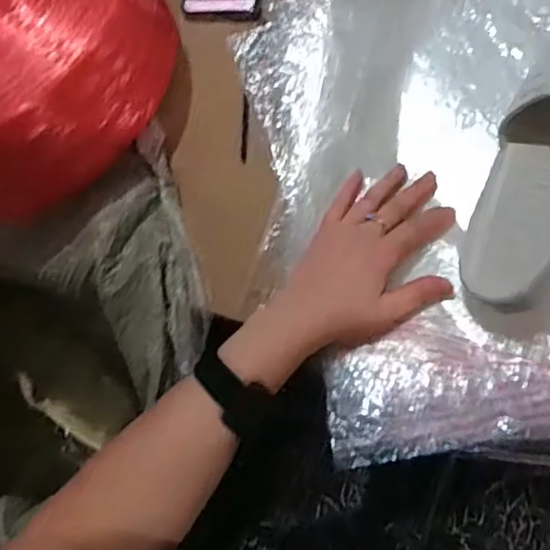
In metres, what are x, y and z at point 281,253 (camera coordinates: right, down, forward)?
(0.010, -0.021, 0.500)

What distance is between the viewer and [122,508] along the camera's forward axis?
15.99 inches

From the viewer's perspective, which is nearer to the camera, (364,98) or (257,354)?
(257,354)

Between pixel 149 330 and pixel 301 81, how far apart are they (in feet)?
0.830

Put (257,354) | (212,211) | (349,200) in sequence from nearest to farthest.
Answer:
(257,354) → (349,200) → (212,211)

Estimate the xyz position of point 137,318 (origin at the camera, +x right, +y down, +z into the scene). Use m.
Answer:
(-0.106, 0.031, 0.511)

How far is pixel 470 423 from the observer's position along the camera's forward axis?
0.443 metres

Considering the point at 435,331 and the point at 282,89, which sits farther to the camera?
the point at 282,89

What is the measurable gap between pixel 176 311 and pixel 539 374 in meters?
0.289

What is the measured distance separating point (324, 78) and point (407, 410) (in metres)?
0.295

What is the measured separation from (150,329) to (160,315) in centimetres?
1.5

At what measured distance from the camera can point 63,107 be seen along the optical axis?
45.3 cm

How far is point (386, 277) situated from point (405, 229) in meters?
0.046

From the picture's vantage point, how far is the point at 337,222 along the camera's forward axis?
48.4 cm

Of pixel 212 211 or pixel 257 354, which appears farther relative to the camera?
pixel 212 211

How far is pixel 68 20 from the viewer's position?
0.449 metres

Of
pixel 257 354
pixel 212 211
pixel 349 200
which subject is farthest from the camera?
pixel 212 211

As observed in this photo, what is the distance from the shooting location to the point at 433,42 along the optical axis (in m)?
0.519

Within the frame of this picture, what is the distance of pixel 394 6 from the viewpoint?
52.2 centimetres

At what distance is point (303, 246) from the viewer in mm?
498

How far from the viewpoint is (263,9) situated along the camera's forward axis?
0.556 m

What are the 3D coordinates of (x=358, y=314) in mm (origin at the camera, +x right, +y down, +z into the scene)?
(68, 28, 452)

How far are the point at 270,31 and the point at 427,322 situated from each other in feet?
1.024
